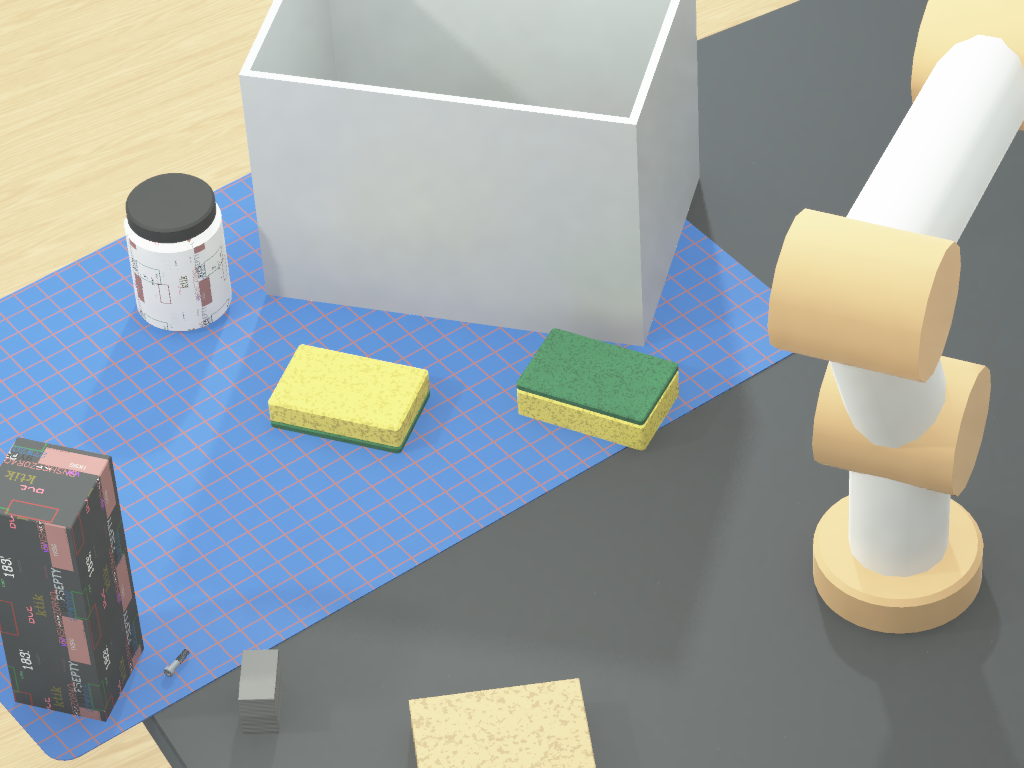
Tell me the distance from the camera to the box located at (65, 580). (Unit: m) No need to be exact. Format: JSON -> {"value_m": 2.6}
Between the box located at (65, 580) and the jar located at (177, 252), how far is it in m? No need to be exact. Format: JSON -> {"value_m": 0.4}
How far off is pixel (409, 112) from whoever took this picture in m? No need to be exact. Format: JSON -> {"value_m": 2.8}
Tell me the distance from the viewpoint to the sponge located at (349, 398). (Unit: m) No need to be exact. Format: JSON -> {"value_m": 2.9}
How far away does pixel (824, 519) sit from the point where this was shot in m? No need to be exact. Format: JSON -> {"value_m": 2.8}
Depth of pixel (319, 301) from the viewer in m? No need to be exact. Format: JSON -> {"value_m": 3.0}
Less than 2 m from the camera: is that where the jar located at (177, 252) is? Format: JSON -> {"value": false}
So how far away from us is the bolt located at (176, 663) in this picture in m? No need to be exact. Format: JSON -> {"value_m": 2.7}
